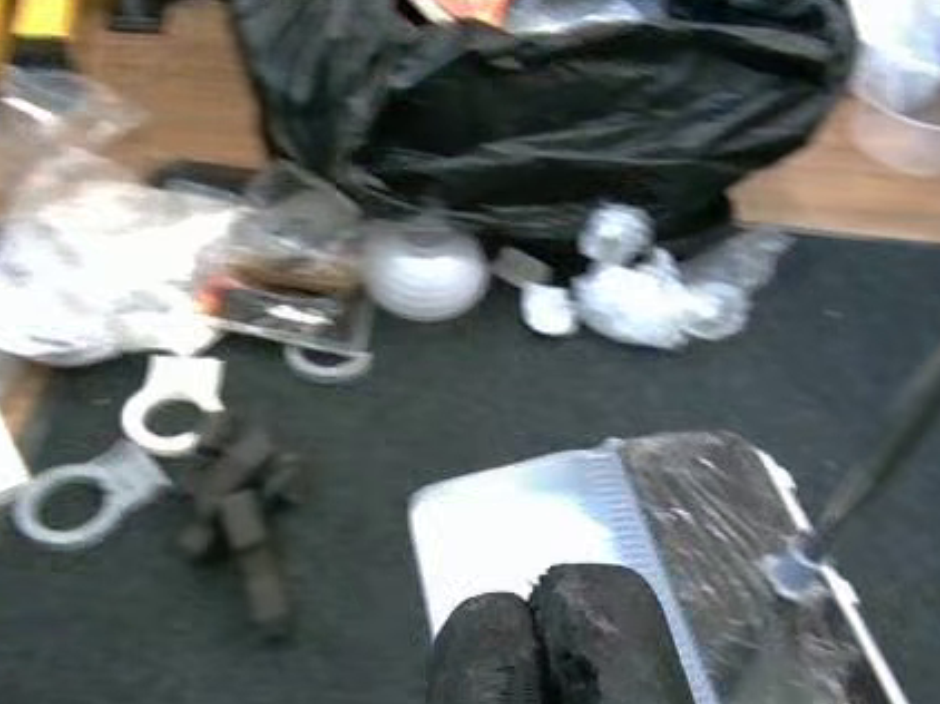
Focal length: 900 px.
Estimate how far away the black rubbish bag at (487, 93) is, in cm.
68.4
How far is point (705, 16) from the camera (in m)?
0.79
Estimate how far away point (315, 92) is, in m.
0.60
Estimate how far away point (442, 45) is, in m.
0.64
